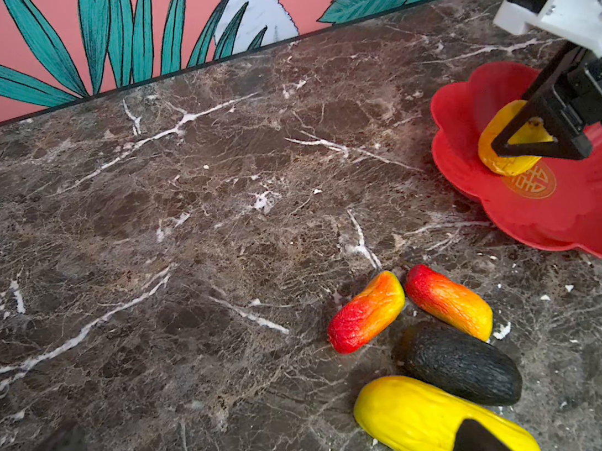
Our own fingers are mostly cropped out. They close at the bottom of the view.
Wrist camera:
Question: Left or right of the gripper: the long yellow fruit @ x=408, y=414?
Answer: Right.

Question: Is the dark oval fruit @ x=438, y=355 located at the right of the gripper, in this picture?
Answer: Yes.

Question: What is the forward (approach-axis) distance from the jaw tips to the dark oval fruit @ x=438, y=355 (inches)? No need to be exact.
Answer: 6 inches.

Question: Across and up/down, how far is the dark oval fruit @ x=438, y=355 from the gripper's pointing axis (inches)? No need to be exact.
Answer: 5 inches to the right / 5 inches down.

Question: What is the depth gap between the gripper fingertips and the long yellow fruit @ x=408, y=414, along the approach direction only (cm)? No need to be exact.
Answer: 12 centimetres.

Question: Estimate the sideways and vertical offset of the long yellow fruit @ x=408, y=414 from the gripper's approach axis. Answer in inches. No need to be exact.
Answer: 4 inches to the right / 6 inches down.

